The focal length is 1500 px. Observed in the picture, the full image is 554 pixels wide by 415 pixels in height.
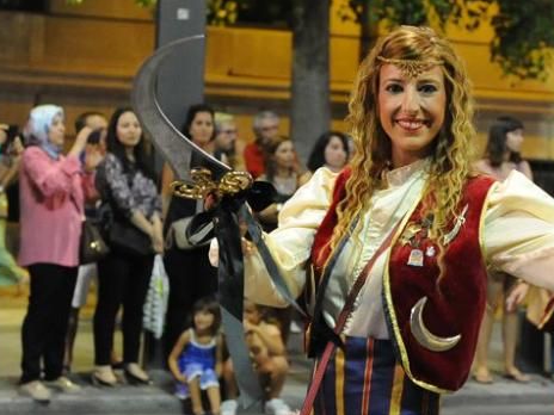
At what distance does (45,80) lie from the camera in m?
16.6

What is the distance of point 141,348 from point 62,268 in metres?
1.66

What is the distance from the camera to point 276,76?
1781cm

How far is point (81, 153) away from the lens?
11.2m

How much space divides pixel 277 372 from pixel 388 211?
574 cm

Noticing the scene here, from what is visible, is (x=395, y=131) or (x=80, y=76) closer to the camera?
(x=395, y=131)

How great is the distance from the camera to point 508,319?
11528 millimetres

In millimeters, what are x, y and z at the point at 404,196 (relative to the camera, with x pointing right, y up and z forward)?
(338, 30, 3963)

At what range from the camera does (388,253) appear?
12.6 ft

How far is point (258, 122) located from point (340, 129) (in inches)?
238

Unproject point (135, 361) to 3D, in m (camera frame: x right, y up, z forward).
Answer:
(-1.01, -1.10, 10.70)

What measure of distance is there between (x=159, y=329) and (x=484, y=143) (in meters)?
7.56

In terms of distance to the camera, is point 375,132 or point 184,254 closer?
point 375,132

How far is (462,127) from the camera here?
3.99 metres

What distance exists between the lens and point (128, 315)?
10.7m

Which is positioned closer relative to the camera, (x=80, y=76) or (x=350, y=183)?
(x=350, y=183)

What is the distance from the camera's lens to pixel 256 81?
57.9 feet

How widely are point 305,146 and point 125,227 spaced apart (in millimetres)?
4254

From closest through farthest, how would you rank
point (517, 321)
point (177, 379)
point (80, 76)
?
point (177, 379) < point (517, 321) < point (80, 76)

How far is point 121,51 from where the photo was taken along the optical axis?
17.1m

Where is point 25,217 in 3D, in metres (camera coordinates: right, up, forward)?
(-1.65, -0.07, 9.95)

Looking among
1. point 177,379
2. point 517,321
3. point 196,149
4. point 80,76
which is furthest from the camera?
point 80,76

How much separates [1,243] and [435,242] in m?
7.73
